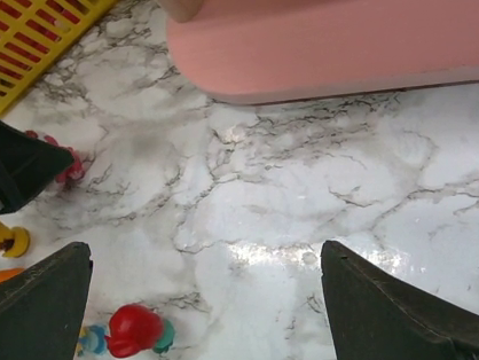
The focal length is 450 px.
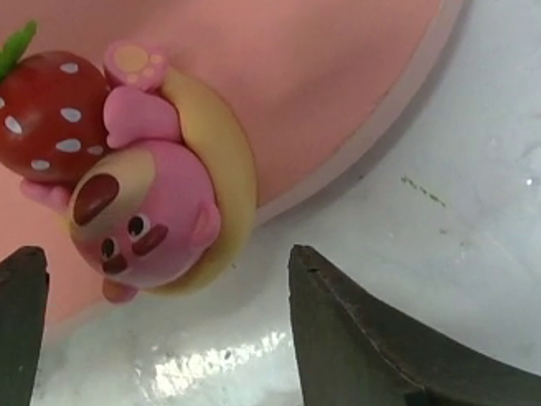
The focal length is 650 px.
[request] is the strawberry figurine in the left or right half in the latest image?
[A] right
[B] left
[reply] B
